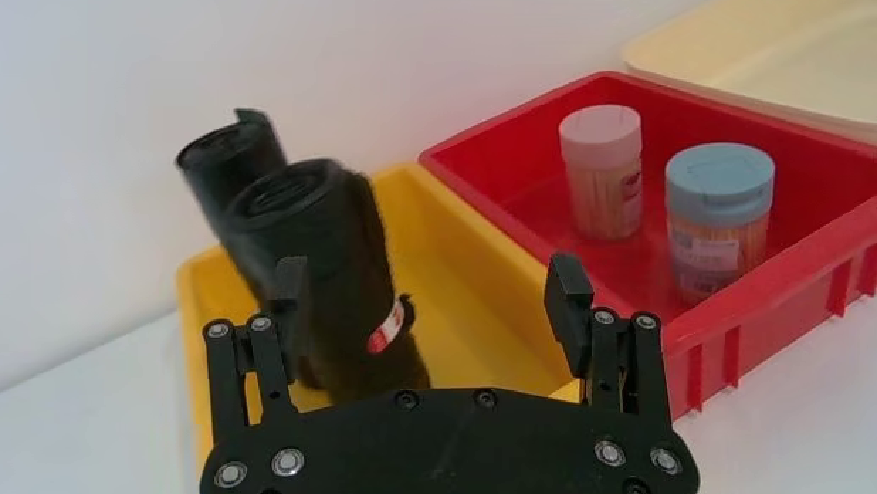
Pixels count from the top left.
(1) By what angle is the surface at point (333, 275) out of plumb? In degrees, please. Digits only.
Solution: 1
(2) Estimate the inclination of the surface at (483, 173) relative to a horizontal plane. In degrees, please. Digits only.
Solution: 89
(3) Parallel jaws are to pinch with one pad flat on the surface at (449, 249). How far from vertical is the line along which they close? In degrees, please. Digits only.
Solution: 88
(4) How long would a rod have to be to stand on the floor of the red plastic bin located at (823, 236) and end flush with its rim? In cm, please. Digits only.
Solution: 6.8
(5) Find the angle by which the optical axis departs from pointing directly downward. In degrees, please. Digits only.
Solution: 55
